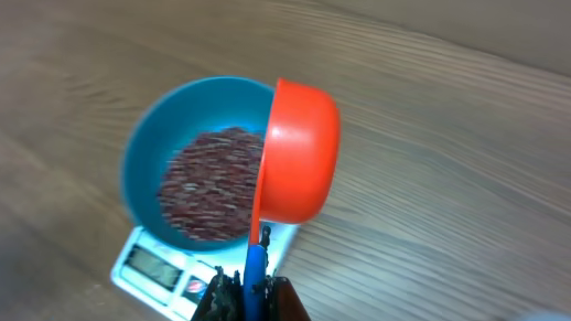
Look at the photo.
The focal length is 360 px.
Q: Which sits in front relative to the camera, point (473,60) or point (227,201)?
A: Point (227,201).
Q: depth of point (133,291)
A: 35.4 cm.
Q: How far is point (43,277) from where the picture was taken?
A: 38.3 cm.
